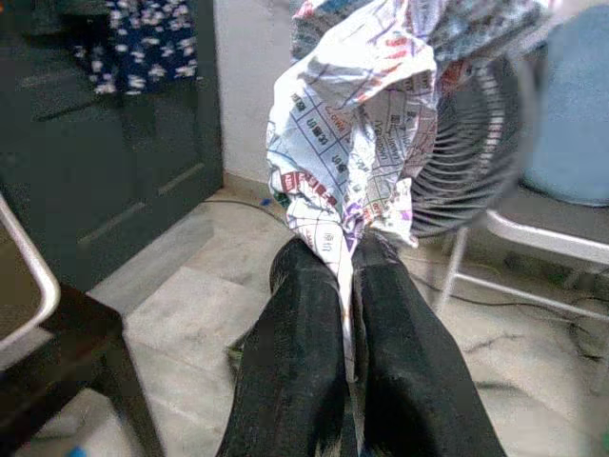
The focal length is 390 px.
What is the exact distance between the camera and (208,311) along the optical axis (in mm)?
1042

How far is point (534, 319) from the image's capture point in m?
1.066

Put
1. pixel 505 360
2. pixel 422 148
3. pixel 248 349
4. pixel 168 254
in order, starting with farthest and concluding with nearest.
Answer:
pixel 168 254 > pixel 505 360 > pixel 422 148 > pixel 248 349

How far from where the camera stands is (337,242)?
3.14 inches

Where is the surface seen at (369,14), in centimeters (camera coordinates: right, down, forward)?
(1.4, -4.2, 7.7)

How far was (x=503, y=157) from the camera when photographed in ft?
1.318

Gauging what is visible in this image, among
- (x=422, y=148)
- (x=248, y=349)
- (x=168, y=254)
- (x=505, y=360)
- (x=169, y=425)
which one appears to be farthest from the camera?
(x=168, y=254)

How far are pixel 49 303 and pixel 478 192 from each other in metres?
0.467

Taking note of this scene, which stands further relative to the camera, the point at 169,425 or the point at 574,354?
the point at 574,354

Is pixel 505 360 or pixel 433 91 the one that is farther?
pixel 505 360

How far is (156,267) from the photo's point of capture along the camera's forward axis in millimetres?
1163

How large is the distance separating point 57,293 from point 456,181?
1.461 feet

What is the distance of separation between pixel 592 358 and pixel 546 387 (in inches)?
7.02

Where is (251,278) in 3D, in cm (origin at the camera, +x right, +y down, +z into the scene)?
(-15.0, 15.7, 114.7)

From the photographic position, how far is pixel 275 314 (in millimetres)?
66

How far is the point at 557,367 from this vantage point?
3.108 ft

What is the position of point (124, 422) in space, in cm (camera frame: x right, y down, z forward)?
(-29.2, 32.3, 63.6)

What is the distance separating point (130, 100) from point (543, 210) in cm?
105.6

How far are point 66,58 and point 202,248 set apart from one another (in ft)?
2.035

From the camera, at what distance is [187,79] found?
1092 millimetres

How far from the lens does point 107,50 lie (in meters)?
0.885

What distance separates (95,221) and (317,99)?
3.592 ft

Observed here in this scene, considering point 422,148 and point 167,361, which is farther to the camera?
point 167,361
